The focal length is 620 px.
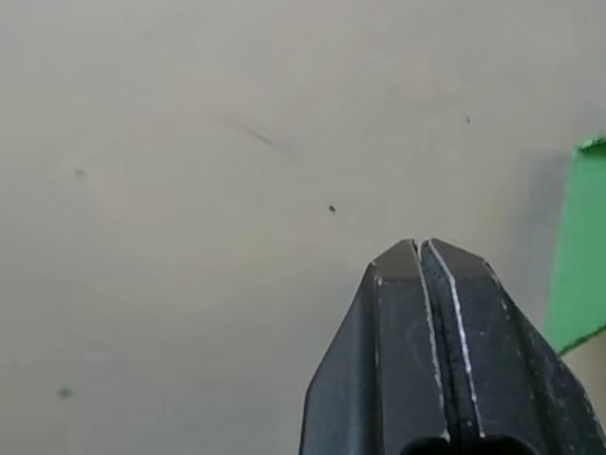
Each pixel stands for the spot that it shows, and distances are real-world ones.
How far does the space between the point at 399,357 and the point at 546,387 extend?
0.052 feet

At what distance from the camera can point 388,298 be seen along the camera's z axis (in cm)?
7.2

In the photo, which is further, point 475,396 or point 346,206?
point 346,206

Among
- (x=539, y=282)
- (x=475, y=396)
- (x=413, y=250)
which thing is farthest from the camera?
(x=539, y=282)

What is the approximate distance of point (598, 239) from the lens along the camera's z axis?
113 millimetres

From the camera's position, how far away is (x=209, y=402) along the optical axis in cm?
9.7

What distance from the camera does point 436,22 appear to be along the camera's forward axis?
14.8 cm

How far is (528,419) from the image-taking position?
59 millimetres

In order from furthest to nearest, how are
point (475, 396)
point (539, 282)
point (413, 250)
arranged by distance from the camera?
point (539, 282)
point (413, 250)
point (475, 396)

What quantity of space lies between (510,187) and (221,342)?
6.6 centimetres

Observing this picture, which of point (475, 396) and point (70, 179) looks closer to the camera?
point (475, 396)

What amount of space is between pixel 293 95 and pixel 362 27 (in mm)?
28

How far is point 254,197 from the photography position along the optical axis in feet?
0.398

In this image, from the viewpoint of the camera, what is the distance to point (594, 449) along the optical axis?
0.189ft

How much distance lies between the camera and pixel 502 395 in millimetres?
61

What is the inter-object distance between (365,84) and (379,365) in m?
0.087

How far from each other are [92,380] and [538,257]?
8.2cm

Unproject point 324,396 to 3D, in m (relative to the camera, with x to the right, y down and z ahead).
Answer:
(0.002, 0.018, 0.066)

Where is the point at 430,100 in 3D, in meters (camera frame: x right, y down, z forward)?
(0.029, -0.029, 0.136)

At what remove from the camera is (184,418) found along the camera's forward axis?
96mm

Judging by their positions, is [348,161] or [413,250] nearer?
[413,250]

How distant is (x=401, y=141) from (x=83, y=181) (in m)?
0.064

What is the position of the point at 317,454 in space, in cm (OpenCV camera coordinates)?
(0.1, 2.2, 6.1)
